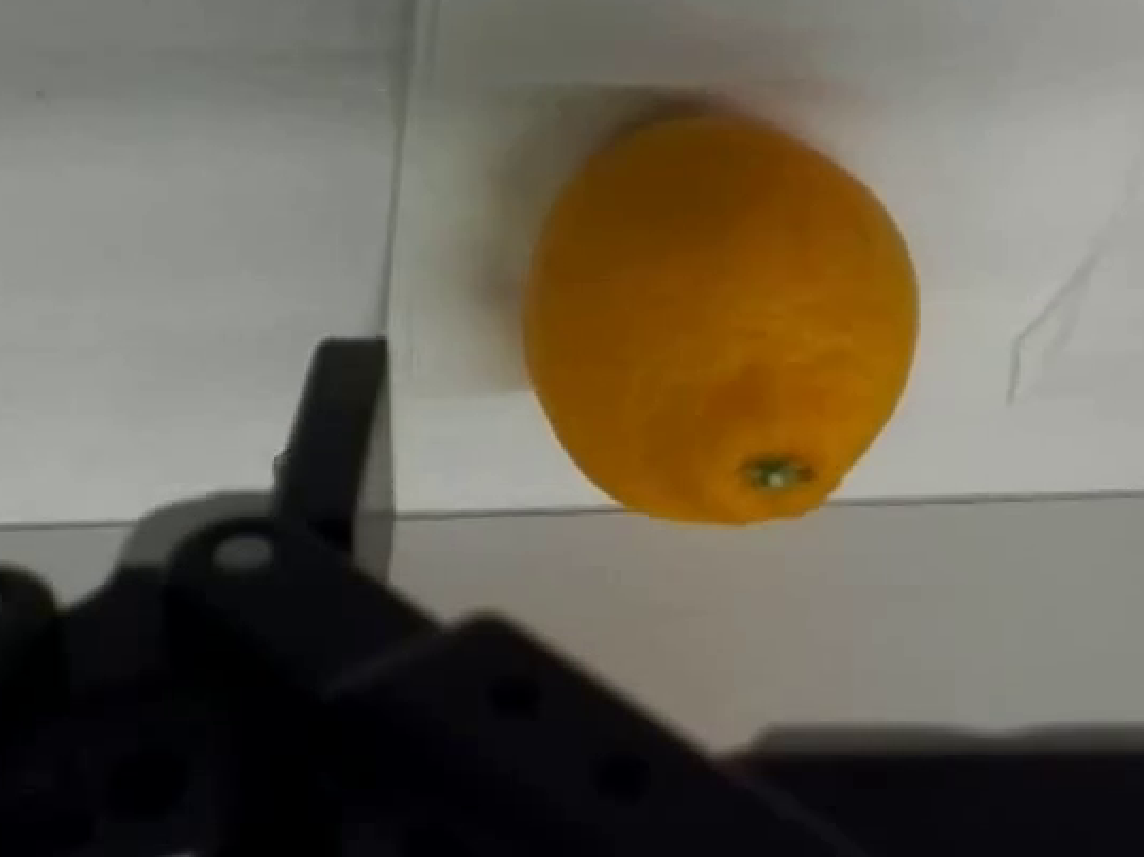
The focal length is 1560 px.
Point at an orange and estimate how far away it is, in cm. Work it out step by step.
Pixel: (724, 317)
Opposite edges: (668, 519), (767, 121)
Apparent size = sqrt((767 - 668)^2 + (519 - 121)^2) = 410 px
Real size: about 6.4 cm
Distance = focal length * real size / apparent size = 1560 * 6.4 / 410 = 24.4 cm
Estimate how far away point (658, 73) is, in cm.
25.7
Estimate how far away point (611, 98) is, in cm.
26.0
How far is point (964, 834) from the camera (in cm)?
8.8
